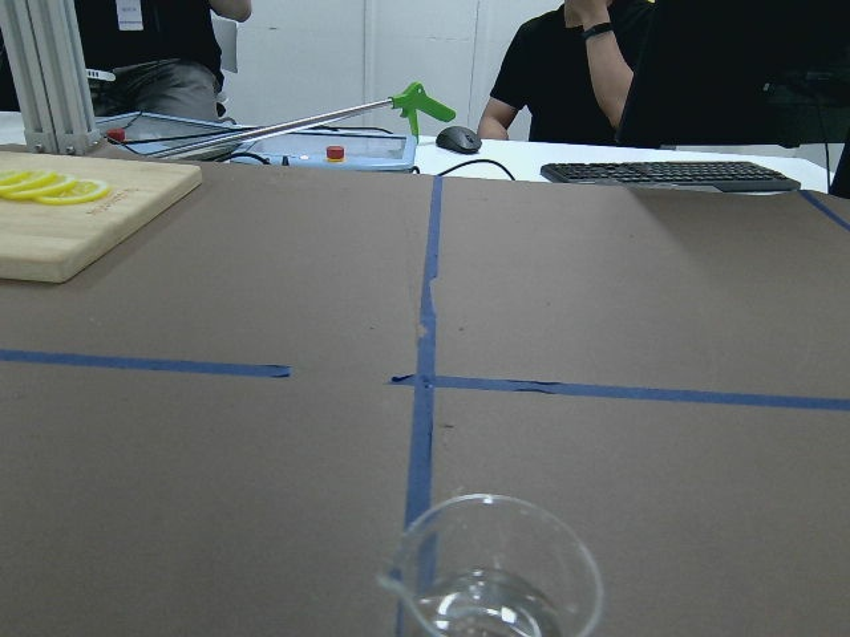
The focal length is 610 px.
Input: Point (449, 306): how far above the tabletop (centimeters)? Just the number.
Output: 0.0
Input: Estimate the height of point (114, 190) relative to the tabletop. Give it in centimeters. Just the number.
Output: 1.9
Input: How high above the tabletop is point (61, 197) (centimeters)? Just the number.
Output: 2.2
